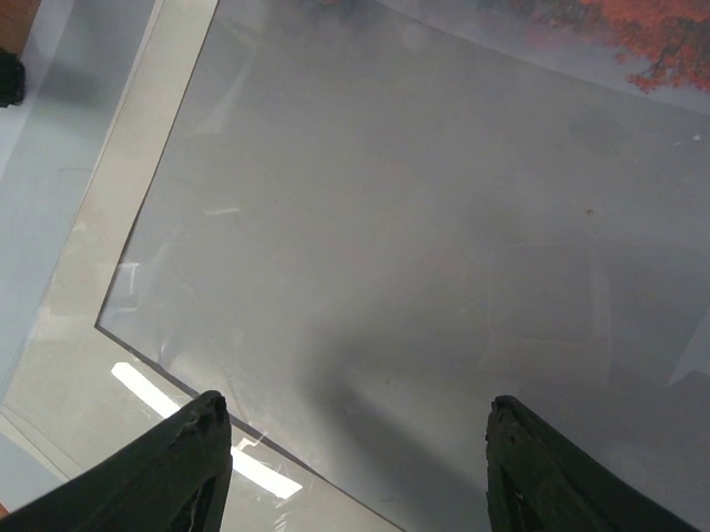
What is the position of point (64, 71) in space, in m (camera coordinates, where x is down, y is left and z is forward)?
(-0.069, 0.104, 0.154)

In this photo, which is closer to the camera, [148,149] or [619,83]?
[619,83]

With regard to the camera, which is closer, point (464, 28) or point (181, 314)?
point (464, 28)

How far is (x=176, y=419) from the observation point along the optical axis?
7.8cm

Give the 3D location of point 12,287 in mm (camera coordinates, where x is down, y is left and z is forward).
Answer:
(9, 125, 156)

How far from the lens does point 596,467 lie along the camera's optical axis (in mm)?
63

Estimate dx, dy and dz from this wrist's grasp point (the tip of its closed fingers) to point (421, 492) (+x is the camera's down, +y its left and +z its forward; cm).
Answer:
(2.1, -1.4, 0.6)

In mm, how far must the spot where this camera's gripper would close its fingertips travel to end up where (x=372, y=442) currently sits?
16

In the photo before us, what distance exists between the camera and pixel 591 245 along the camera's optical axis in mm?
92

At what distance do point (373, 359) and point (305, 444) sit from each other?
3.0 cm

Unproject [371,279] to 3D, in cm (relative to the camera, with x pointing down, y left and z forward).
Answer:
(0.4, -0.4, 10.9)

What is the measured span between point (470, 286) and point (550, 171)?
0.102 ft

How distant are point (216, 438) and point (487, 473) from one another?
6.0cm

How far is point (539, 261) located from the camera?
3.77 inches

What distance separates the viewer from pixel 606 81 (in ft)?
0.305

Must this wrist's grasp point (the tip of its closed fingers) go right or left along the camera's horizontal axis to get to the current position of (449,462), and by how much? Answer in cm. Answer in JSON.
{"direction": "right", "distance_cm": 2.1}

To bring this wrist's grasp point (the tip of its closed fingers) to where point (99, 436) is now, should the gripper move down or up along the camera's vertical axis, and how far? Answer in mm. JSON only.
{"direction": "down", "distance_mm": 23}

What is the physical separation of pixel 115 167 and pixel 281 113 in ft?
0.206

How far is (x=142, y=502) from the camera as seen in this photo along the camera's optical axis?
62 mm

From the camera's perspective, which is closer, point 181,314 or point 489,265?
point 489,265

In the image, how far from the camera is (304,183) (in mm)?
117

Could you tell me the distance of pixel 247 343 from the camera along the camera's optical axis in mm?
121

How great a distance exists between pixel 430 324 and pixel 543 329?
0.025m

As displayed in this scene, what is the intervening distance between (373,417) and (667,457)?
0.061m

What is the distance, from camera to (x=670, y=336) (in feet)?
0.283
